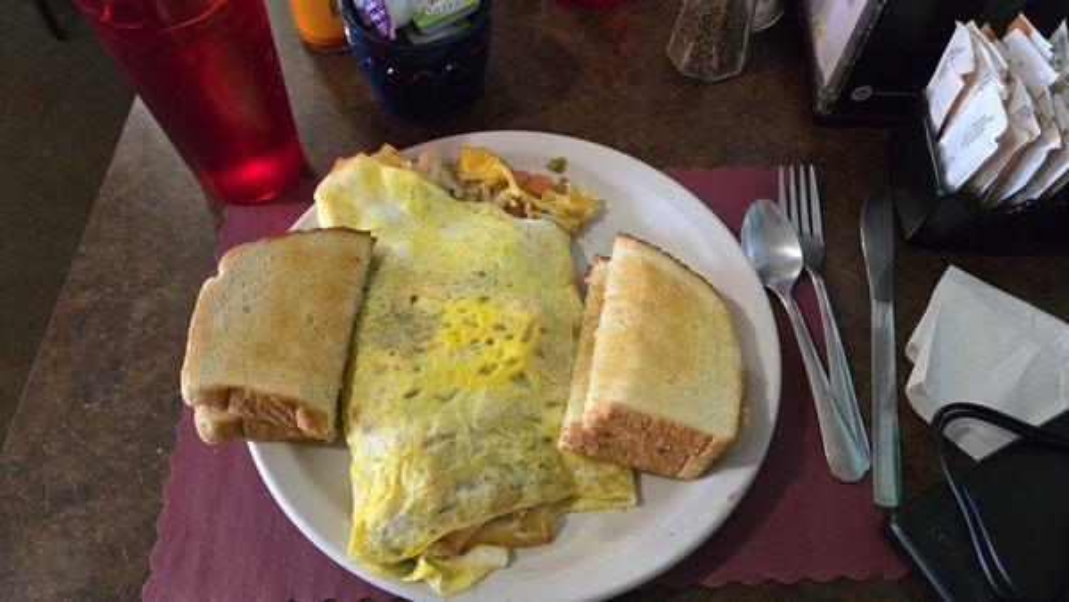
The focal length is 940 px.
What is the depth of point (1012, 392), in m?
0.496
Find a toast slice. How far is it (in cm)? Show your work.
Location: (656, 367)
Edge pixels: (651, 244), (661, 474)
Apparent size = √((661 − 651)² + (474 − 244)²) = 230 px
Real size ≈ 11.7 cm
Distance from the camera = focal length × real size / apparent size = 940 × 11.7 / 230 = 47.8 cm
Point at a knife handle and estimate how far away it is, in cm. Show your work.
Location: (884, 408)
Edge pixels: (882, 301), (888, 506)
Apparent size = √((888 − 882)² + (506 − 301)²) = 205 px
Real size ≈ 11.0 cm
Distance from the camera = focal length × real size / apparent size = 940 × 11.0 / 205 = 50.4 cm
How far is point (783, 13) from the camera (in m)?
0.680
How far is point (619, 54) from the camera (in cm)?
67.8
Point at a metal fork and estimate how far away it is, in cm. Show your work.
Location: (815, 259)
Edge pixels: (793, 166), (868, 455)
Apparent size = √((868 − 793)² + (455 − 166)²) = 299 px
Real size ≈ 18.2 cm
Distance from the camera = focal length × real size / apparent size = 940 × 18.2 / 299 = 57.2 cm
